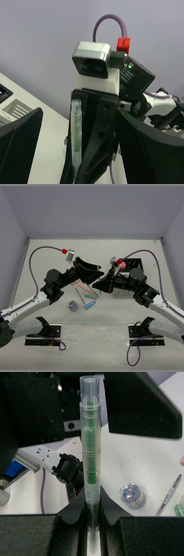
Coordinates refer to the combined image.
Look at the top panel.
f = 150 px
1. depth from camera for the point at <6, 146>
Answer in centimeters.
Maybe 7.9 cm.
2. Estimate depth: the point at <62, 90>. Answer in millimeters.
Roughly 758 mm.
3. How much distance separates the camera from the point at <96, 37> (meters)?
That's 0.651 m.
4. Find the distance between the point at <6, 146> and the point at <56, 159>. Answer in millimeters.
Approximately 518 mm.
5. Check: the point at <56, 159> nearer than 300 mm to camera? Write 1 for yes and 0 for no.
0
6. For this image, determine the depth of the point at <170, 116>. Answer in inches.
Somewhere near 19.2 in.
